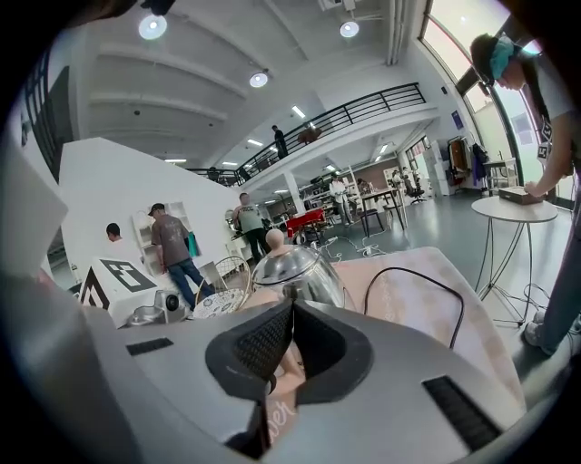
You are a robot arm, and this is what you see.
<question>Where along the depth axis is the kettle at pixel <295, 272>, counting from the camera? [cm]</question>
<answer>That's 14.7 cm.</answer>
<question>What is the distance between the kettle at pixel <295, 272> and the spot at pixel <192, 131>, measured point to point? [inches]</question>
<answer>They're about 251.8 in apart.</answer>
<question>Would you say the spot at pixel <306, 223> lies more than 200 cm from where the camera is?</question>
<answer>Yes</answer>
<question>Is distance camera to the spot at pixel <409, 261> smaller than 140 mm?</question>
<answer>No</answer>
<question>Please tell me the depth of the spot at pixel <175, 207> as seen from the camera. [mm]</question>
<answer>Roughly 2061 mm from the viewpoint.</answer>
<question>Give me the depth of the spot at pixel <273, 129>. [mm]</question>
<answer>Approximately 4370 mm.</answer>
